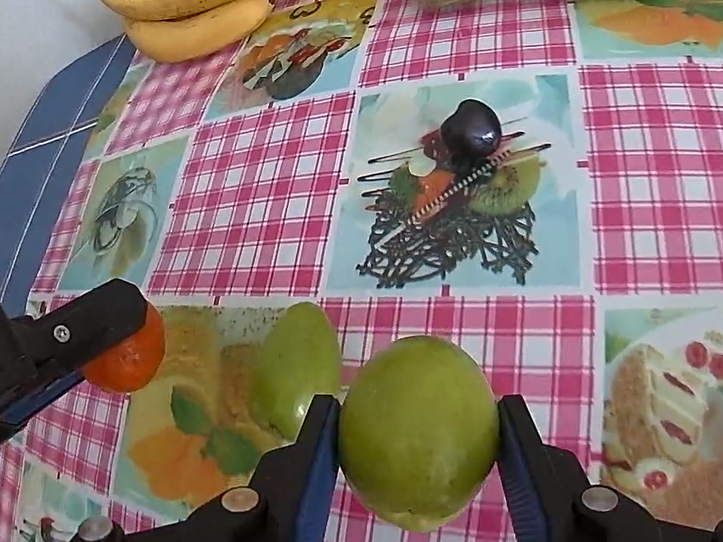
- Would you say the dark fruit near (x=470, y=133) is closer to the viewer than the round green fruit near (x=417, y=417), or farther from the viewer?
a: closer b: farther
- b
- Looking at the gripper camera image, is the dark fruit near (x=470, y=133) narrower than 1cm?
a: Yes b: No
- b
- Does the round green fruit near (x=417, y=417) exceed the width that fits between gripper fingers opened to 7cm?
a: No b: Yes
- a
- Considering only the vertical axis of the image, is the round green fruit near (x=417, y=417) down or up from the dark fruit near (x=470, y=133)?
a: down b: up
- a
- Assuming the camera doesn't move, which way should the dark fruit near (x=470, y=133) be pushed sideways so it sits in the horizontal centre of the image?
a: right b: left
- b
